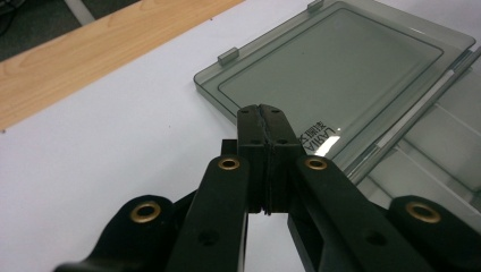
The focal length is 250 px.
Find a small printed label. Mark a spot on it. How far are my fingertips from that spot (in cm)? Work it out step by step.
Where the fingertips would meet: at (262, 150), depth: about 11.2 cm
Small printed label: at (313, 138), depth: about 18.8 cm
Forward = object depth - fingertip depth = 18.8 - 11.2 = 7.6 cm
Right of the fingertips: about 4.6 cm
Down from the fingertips: about -0.4 cm
Total distance = sqrt(forward^2 + right^2 + down^2) = sqrt(7.6^2 + 4.6^2 + (-0.4)^2) = 8.9 cm
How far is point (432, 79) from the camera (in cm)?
22.3
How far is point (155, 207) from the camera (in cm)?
6.3
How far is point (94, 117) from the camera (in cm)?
19.2
